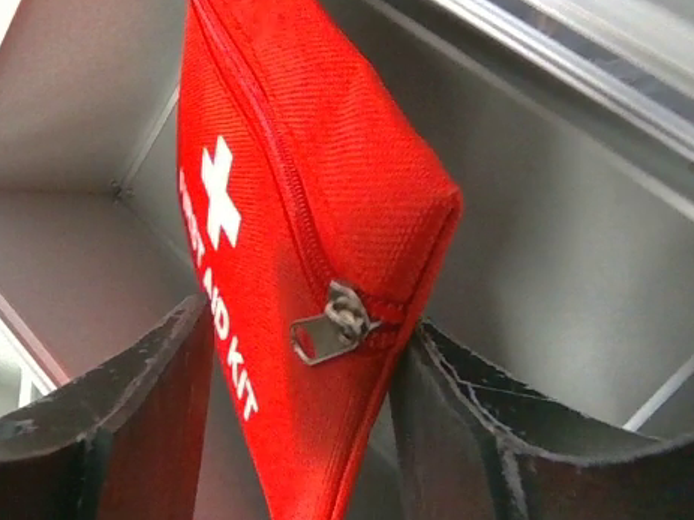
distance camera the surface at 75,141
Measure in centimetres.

About 26.9 cm.

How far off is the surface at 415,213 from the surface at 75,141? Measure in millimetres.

About 203 mm.

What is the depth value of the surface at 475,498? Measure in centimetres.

About 7.3 cm.

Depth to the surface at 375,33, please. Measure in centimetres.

About 26.8 cm.

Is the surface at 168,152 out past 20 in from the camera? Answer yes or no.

No.

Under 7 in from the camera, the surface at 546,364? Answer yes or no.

No.

